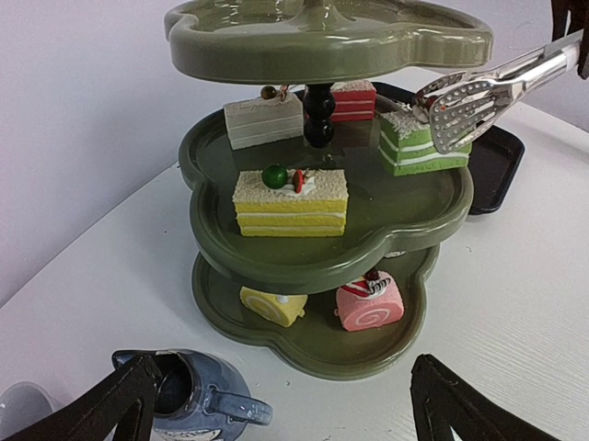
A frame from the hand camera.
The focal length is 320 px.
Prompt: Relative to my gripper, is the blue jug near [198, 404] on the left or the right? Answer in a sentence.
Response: In this image, the blue jug near [198, 404] sits on the gripper's left.

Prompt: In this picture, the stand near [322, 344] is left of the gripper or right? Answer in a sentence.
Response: To grasp the stand near [322, 344], the jaws have to slide right.

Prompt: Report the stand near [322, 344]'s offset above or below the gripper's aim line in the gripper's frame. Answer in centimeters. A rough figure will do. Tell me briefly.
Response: Move the gripper 14 centimeters down.

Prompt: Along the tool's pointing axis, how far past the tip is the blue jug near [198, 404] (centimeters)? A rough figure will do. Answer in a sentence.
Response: The approach-axis offset between the TCP and the blue jug near [198, 404] is 5 centimeters.

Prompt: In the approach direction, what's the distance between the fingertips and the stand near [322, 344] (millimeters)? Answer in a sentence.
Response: The stand near [322, 344] lies ahead of the gripper tips, along the gripper axis, by 133 millimeters.

